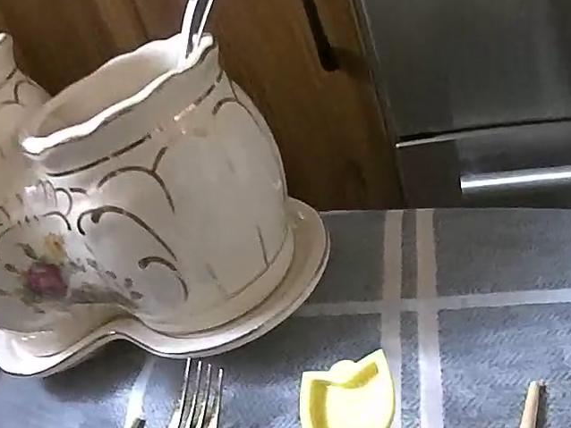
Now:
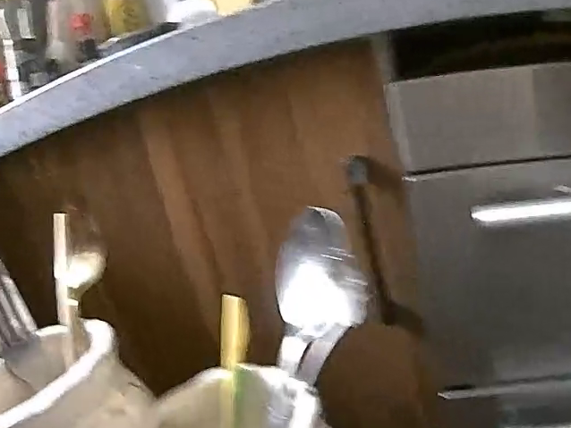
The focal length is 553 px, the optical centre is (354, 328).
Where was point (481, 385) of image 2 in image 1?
[438, 133]
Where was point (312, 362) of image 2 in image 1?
[212, 6]
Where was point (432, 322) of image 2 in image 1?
[377, 64]
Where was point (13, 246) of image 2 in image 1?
out of view
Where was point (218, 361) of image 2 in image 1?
hidden
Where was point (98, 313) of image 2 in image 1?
hidden
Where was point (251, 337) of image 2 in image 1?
hidden
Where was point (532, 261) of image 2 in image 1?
out of view
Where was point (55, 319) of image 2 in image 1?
out of view
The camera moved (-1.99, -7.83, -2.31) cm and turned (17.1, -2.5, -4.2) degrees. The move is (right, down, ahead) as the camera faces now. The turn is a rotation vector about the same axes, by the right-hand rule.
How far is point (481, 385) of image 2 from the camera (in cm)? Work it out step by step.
In image 1: (438, 133)
Lens distortion: too large to triangulate
Depth by eye ≈ 52.0 cm
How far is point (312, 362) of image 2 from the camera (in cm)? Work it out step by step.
In image 1: (212, 6)
Lens distortion: too large to triangulate
Depth by eye ≈ 22.4 cm
